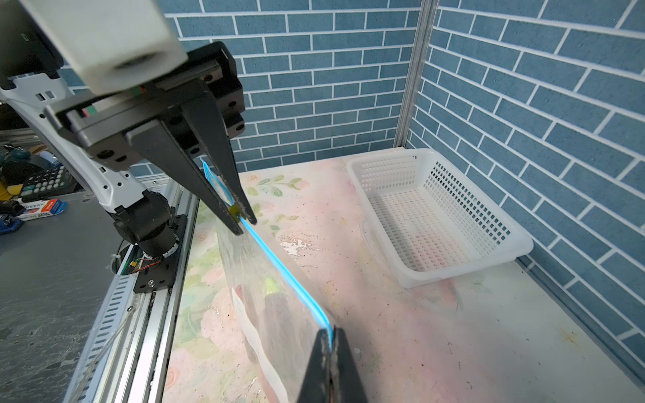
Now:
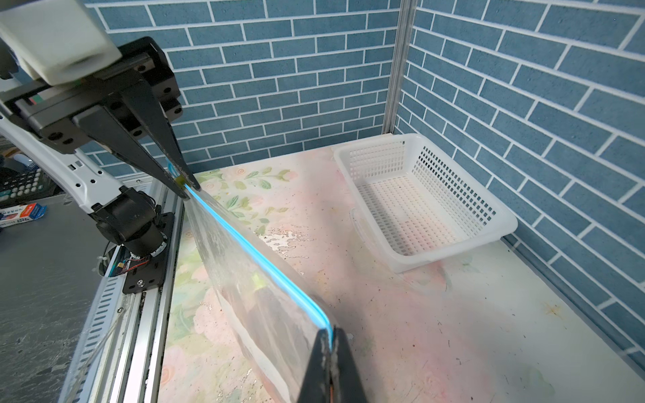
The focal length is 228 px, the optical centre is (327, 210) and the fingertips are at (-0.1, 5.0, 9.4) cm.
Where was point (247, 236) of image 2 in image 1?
[267, 240]
